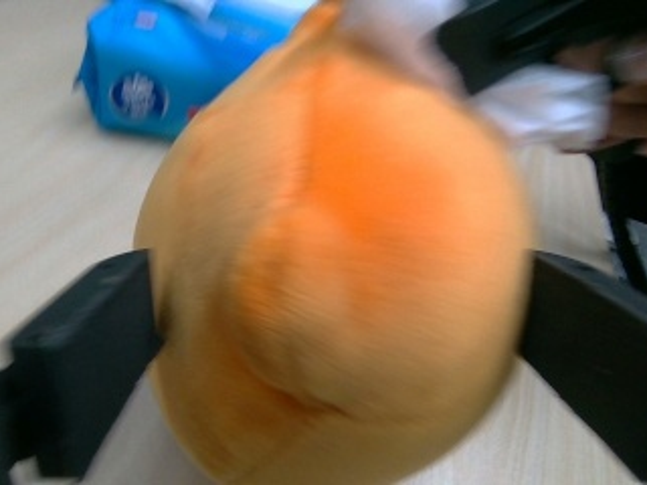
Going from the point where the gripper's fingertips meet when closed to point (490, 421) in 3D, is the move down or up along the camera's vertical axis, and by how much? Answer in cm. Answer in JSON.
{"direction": "down", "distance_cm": 6.7}

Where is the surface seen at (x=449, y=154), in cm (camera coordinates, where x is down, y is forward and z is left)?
(-1.9, 9.6, -2.7)

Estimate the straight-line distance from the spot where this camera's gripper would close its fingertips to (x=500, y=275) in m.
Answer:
0.043

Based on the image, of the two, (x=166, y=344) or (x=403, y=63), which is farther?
(x=403, y=63)

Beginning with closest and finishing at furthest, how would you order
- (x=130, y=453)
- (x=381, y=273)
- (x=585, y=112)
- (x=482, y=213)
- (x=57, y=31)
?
(x=381, y=273) < (x=482, y=213) < (x=585, y=112) < (x=130, y=453) < (x=57, y=31)

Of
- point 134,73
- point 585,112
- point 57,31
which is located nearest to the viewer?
point 585,112

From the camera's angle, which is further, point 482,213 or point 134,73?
point 134,73

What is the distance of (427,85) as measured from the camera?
0.106 m

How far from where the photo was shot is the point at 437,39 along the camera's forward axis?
0.359 ft

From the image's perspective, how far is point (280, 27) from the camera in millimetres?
300

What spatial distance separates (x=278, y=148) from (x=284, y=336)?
0.037 metres

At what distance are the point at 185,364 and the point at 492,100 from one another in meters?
0.104

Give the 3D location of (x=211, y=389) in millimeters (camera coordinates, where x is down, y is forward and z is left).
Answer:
(26, 76, 20)

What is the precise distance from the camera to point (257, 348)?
68 millimetres

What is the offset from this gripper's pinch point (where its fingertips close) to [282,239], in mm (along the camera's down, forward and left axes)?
(-8, -44, 9)

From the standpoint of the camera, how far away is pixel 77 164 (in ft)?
0.840

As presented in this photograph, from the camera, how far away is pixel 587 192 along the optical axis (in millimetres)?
349

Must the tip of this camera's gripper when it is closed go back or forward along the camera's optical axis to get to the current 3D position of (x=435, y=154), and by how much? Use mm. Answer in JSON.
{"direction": "back", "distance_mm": 19}

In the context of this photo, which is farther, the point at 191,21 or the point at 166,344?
the point at 191,21

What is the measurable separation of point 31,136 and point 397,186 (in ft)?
0.896

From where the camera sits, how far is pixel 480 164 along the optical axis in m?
0.099

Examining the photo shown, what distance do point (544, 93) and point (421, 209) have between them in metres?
0.062

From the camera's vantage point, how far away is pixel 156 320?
3.38 inches

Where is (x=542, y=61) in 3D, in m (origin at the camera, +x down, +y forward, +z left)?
(-0.050, 0.123, -0.060)

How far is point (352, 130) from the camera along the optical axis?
94mm

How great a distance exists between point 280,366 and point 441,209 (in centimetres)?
4.6
